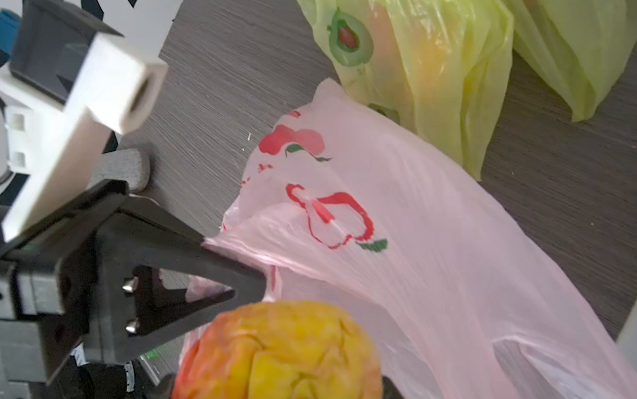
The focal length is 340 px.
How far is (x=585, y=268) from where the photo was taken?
0.952 feet

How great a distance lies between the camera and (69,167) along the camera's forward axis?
0.445 ft

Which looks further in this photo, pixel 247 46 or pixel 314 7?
pixel 247 46

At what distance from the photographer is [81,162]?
0.142 metres

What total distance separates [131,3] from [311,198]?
550mm

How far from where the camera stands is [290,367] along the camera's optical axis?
0.071 meters

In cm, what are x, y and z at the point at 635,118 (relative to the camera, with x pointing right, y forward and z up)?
(24.4, 28.9, 5.9)

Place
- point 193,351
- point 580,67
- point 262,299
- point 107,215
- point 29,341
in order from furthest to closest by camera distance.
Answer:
point 580,67, point 262,299, point 107,215, point 29,341, point 193,351

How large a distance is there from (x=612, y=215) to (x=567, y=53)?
0.400 feet

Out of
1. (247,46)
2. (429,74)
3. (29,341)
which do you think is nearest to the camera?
(29,341)

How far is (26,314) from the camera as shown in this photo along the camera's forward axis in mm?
117

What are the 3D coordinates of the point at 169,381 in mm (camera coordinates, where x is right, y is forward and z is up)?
(-35, 76, -39)

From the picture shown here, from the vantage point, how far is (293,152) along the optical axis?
0.704ft

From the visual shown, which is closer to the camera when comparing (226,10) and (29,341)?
(29,341)

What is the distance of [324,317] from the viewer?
83 mm

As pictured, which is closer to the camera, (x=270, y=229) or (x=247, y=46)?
(x=270, y=229)

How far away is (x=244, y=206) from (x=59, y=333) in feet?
0.323

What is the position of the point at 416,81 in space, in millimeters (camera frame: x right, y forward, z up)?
(69, 251, 79)

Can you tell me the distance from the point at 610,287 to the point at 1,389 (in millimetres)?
381

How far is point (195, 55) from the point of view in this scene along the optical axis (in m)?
0.504

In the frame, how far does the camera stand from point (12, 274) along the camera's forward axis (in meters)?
0.111

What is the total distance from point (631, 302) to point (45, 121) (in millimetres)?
386

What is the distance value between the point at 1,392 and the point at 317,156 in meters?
0.179
